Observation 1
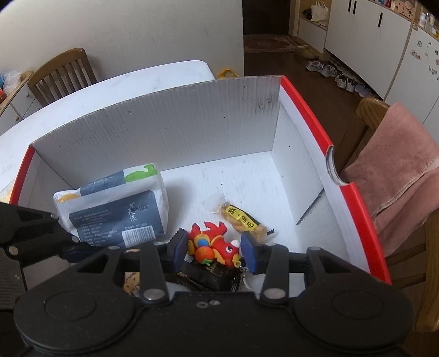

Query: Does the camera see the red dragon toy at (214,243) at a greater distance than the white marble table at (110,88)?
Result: No
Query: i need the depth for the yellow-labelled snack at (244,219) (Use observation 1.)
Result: 18.6 centimeters
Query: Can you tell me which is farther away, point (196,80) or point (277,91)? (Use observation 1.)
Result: Point (196,80)
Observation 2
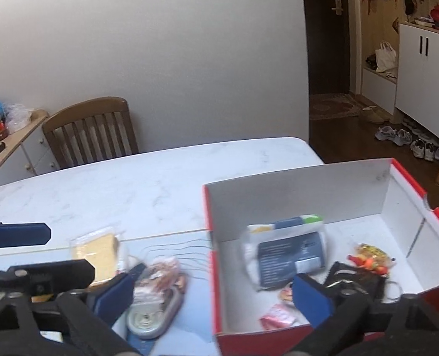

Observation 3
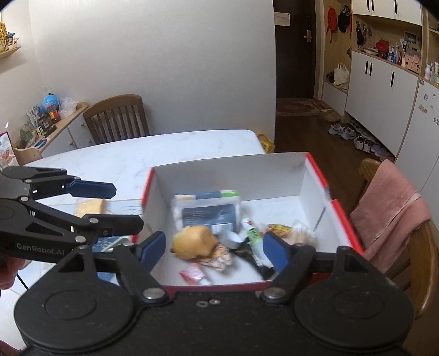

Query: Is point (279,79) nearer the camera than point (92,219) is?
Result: No
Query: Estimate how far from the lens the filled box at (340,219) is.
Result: 22.5 centimeters
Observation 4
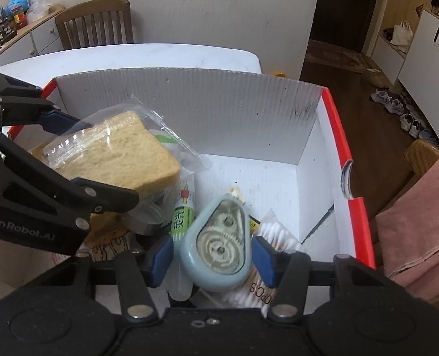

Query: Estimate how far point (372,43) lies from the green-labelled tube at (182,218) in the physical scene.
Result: 297.9 centimeters
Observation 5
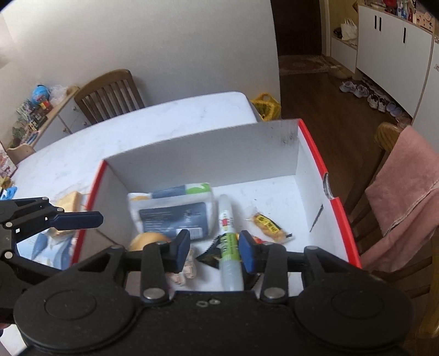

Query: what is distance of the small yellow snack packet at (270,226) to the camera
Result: 24.4 centimeters
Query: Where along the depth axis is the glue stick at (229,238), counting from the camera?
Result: 22.2 centimeters
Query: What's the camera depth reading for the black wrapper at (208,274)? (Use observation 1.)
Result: 15.4 centimeters
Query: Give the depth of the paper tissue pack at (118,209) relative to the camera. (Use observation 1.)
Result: 17.5 centimeters
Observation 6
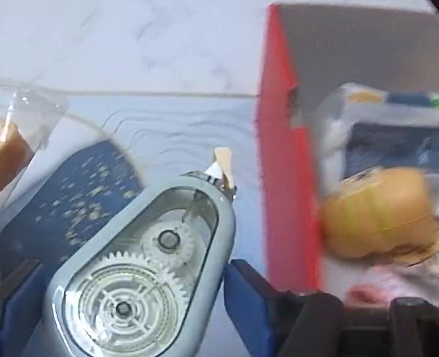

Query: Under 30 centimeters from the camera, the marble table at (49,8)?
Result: No
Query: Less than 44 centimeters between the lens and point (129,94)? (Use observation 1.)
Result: Yes
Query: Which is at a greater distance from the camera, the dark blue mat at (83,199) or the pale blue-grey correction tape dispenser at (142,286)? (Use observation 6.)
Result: The dark blue mat
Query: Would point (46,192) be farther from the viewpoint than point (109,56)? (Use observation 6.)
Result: No
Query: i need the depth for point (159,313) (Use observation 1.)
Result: 4.6 centimeters
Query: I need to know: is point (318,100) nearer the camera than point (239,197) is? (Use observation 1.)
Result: No
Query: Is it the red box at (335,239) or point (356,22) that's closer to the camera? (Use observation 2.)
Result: The red box at (335,239)
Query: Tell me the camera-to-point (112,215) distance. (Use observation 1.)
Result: 17.5 centimeters
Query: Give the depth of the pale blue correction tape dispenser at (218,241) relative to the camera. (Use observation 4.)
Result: 13.9 centimeters
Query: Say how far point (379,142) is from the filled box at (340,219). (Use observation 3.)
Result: 217.4 centimeters
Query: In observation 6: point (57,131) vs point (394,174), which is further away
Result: Point (57,131)
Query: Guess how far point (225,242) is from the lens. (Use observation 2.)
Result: 41.2 centimeters
